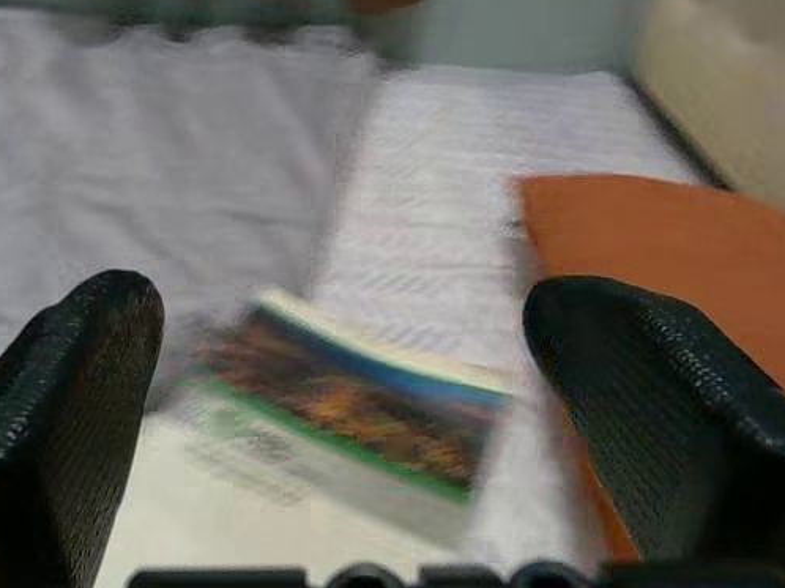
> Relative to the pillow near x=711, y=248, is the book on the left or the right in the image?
Left.
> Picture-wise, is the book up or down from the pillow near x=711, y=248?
Down.
